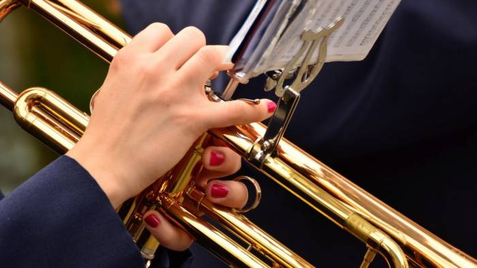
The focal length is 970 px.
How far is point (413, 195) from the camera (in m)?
0.853
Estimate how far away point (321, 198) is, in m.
0.720
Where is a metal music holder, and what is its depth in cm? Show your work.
Location: (292, 88)
Opposite edges: (254, 160), (340, 18)
Apparent span = sqrt((340 - 254)^2 + (160 - 18)^2) = 166 px
Real span: about 11.5 cm
Depth = focal length * real span / apparent span = 970 * 11.5 / 166 = 67.2 cm
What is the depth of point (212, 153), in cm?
72.3
